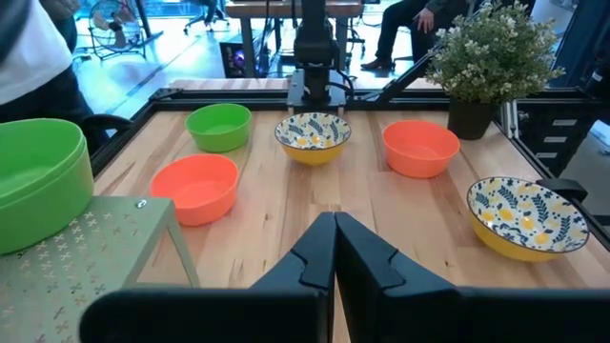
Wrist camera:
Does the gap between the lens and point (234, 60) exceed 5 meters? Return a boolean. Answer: false
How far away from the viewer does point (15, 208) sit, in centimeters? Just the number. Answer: 19.4
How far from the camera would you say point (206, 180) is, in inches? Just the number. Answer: 18.9
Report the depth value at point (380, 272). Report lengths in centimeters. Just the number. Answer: 6.5
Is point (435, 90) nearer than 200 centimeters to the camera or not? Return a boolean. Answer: true
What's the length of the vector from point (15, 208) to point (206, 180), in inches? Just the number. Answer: 11.3
